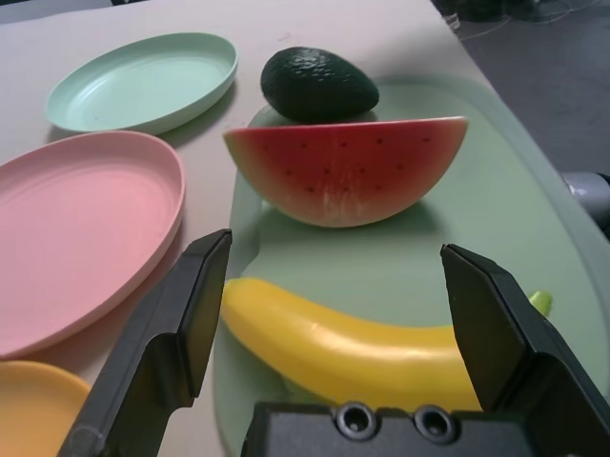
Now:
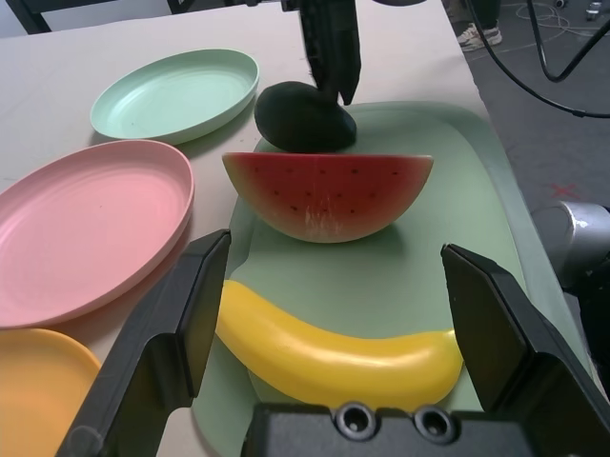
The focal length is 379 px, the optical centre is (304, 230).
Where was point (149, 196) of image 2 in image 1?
[130, 194]
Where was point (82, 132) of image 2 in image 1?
[37, 130]
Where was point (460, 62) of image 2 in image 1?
[449, 35]
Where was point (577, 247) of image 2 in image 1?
hidden
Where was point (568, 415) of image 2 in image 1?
on the gripper
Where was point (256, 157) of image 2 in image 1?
[265, 132]
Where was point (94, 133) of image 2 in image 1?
[53, 129]
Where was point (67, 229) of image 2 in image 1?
[33, 239]
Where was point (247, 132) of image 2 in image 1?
[234, 116]
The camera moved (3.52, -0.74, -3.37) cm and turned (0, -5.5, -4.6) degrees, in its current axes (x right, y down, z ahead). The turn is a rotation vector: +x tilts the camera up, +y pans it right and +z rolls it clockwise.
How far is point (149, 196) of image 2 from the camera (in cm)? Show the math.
Match in image 1: (130, 194)
Lens distortion: small
Without the rotation = (130, 194) rotated by (0, 5.5, 4.6) degrees = (176, 183)
Disparity in x = 176 - 149 = 27 px
Pixels from centre = 176 - 304 = -128 px
Depth = (focal length · move right - pixels from centre · move ahead) / disparity = (379 · 3.52 - (-128) · (-3.37)) / 27 = (1334.08 - 431.36) / 27 = 902.72 / 27 = 33.4 cm
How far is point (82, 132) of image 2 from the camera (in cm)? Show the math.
Match in image 1: (37, 130)
Lens distortion: small
Without the rotation = (37, 130) rotated by (0, 5.5, 4.6) degrees = (96, 117)
Disparity in y = 117 - 132 = -15 px
Pixels from centre = 117 - 230 = -113 px
Depth = (focal length · move down - pixels from centre · move ahead) / disparity = (379 · (-0.74) - (-113) · (-3.37)) / (-15) = (-280.46 - 380.81) / (-15) = -661.27 / (-15) = 44.1 cm
